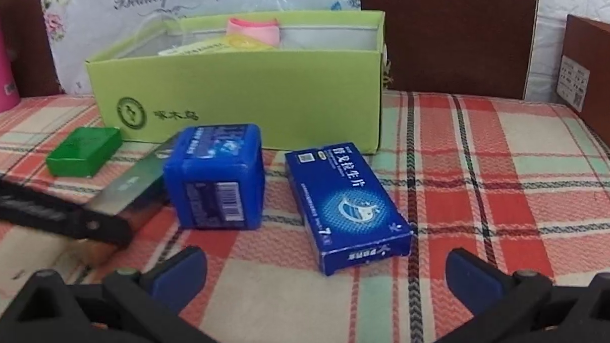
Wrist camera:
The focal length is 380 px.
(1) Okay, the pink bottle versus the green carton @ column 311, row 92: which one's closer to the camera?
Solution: green carton
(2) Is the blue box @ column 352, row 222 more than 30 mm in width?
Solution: yes
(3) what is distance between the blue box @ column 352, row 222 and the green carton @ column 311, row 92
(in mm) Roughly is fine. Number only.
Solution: 110
